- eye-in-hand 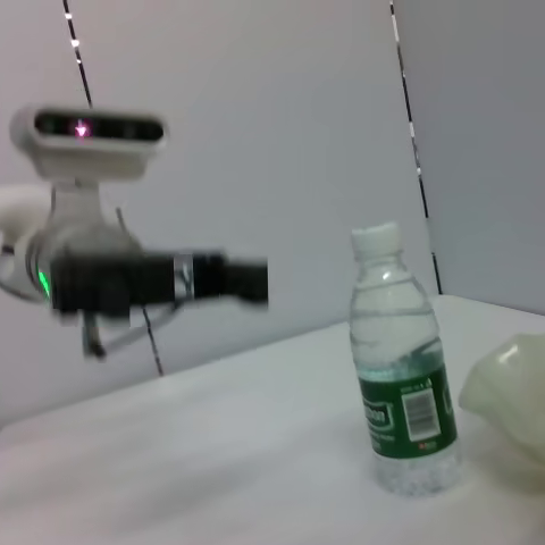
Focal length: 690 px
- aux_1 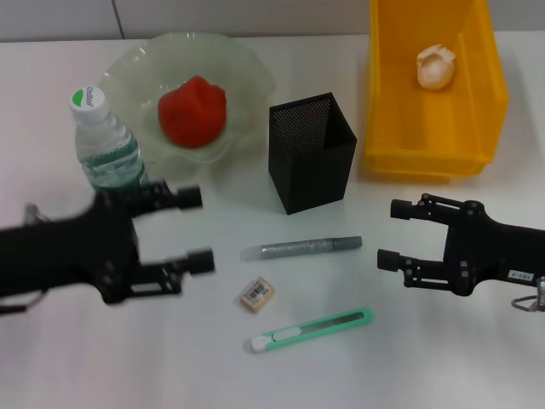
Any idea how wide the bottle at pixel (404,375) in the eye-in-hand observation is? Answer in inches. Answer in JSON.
{"result_in": 2.2}

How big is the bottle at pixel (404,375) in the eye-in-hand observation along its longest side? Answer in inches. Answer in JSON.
{"result_in": 7.1}

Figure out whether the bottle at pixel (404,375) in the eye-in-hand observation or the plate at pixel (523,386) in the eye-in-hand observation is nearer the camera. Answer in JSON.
{"result": "bottle"}

